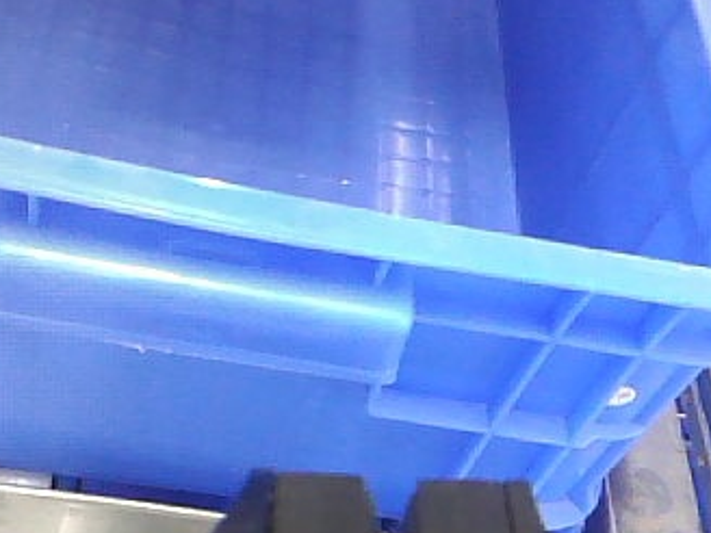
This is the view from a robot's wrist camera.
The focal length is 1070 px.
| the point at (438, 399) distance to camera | 12 in |
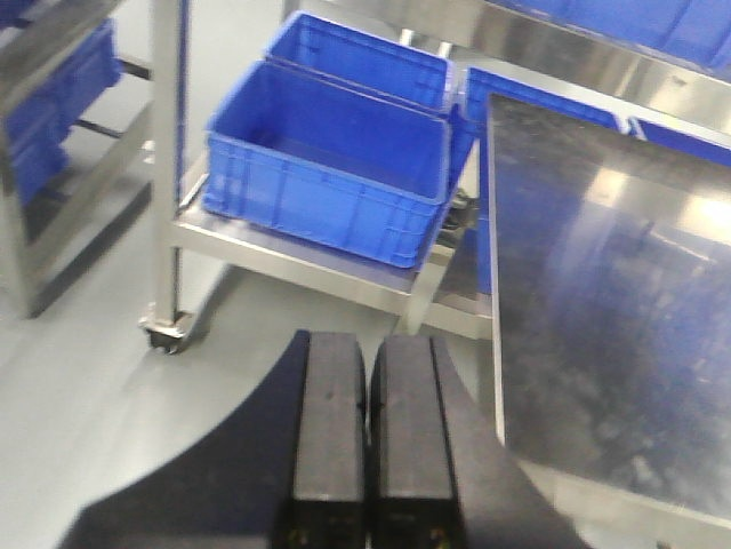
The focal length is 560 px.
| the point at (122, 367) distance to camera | 45 in |
